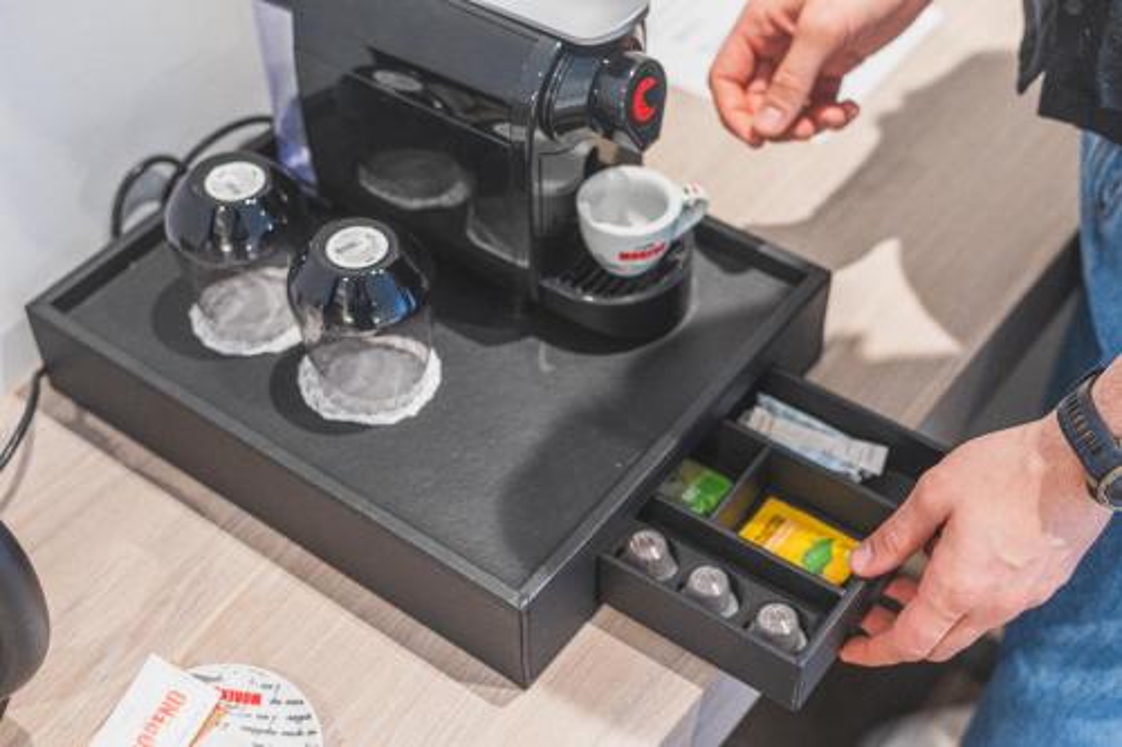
Work out whether the black tray at (467, 456) or the electrical cord at (173, 169) is the more distant one.
electrical cord
From where this photo was taken, how far away is the upside-down cup at (364, 324)? (Unit: m) Number only.
1.4
If you measured straight from the upside-down cup at (364, 324) to the black tray at (467, 456) with a ruler, what would you get? (Unit: m) Number only.
0.1
I wonder if the surface at (647, 519) is further away from the camera than the surface at (988, 185).
No
What's the z-distance of the surface at (1100, 227) from the camera? (Unit: m) Number only.
1.5
